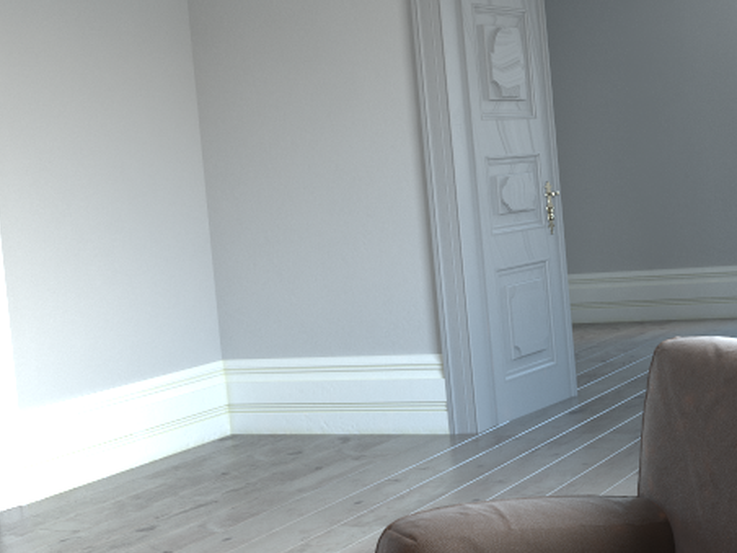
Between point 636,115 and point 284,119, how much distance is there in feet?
13.3

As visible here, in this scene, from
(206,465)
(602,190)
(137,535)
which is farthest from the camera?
(602,190)

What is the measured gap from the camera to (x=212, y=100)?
692cm

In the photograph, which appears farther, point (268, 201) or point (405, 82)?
point (268, 201)

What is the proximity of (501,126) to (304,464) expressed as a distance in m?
1.81

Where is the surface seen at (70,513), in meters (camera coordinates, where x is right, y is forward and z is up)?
(-1.12, 5.56, -0.89)

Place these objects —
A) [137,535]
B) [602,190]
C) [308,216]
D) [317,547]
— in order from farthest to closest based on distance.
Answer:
[602,190]
[308,216]
[137,535]
[317,547]

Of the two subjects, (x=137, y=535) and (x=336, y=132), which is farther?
(x=336, y=132)

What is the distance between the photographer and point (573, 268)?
410 inches

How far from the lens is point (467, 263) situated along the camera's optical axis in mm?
6356

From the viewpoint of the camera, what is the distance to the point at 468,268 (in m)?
6.37

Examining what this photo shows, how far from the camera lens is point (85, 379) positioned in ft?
20.4

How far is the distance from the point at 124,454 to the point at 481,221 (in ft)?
6.11

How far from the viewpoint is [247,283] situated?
6929 mm

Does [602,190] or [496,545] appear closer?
[496,545]

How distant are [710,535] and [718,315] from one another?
7.64 meters

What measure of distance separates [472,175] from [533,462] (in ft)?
4.74

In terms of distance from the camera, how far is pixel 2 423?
18.9 ft

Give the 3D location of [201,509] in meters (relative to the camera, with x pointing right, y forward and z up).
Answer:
(-0.61, 5.38, -0.86)

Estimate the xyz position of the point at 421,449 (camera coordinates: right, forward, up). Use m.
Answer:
(0.23, 6.13, -0.73)

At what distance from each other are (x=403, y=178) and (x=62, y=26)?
1.60 m

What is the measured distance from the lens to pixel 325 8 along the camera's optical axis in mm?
6566

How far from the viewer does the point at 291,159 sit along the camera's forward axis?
22.1 ft
